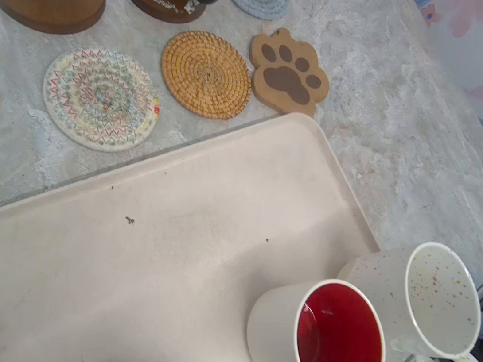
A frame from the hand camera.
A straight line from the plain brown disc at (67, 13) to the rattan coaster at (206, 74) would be 5.8 inches long.
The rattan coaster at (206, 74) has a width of 4.3 inches.
